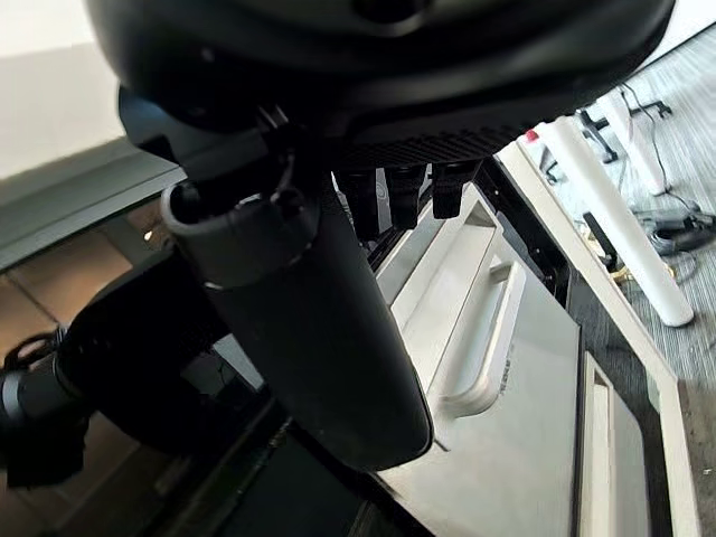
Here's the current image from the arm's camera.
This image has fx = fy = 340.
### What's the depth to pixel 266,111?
Its depth is about 0.05 m.

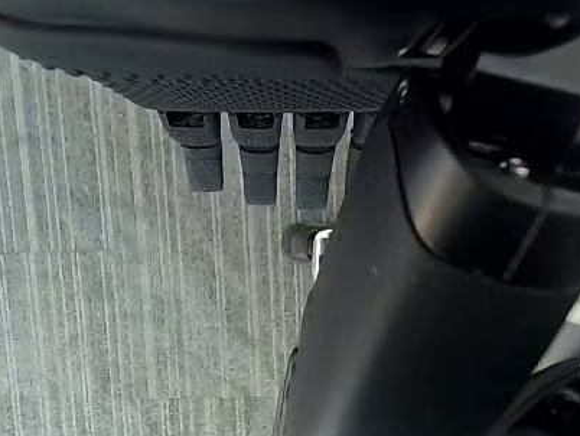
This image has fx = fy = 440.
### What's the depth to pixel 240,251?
Its depth is about 0.62 m.

